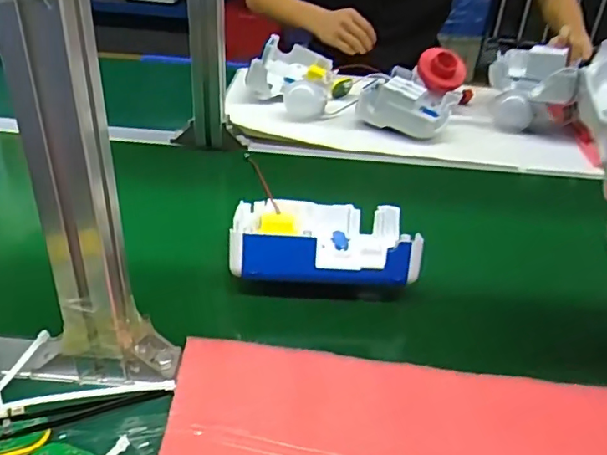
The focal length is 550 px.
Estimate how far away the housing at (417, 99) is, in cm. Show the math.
Endpoints: (358, 97), (466, 97)
Real size: about 19.0 cm
Apparent size = 466 - 358 = 108 px
Distance = focal length * real size / apparent size = 550 * 19.0 / 108 = 96.8 cm
